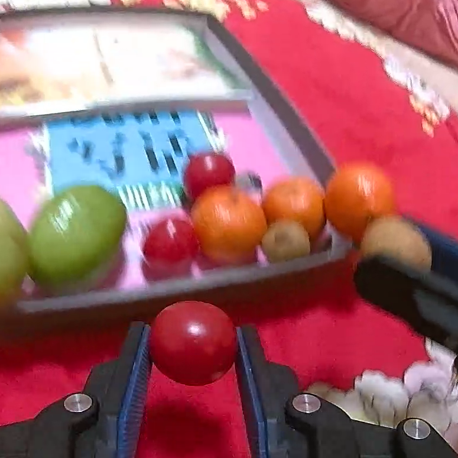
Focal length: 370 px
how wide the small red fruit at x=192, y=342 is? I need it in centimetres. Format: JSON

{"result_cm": 2.7}

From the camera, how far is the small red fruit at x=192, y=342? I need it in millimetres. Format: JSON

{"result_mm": 104}

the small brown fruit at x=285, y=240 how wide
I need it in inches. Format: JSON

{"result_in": 1.0}

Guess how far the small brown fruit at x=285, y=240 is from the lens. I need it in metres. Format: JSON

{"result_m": 0.173}

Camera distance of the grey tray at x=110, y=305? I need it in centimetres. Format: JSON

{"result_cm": 14.3}

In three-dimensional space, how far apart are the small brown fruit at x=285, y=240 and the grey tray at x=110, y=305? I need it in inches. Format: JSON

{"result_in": 3.5}

